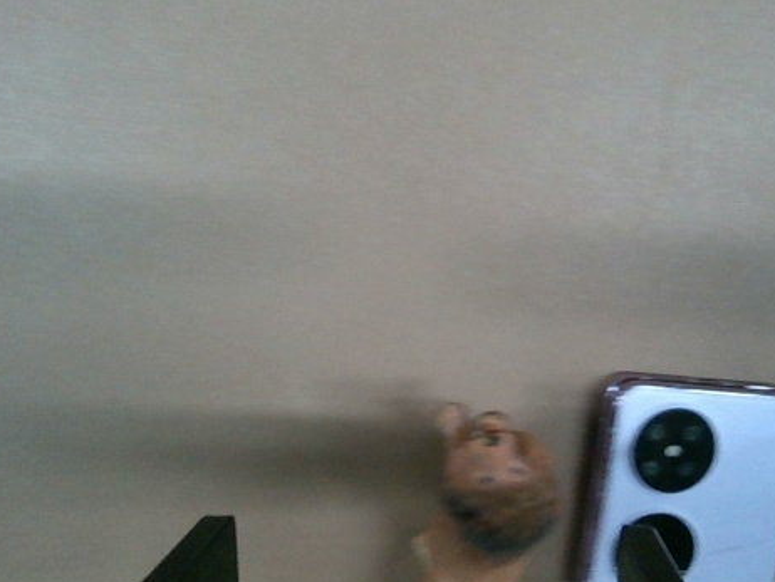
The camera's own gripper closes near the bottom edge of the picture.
the lion statue @ (477, 535) side relative to gripper (left/right) - Right.
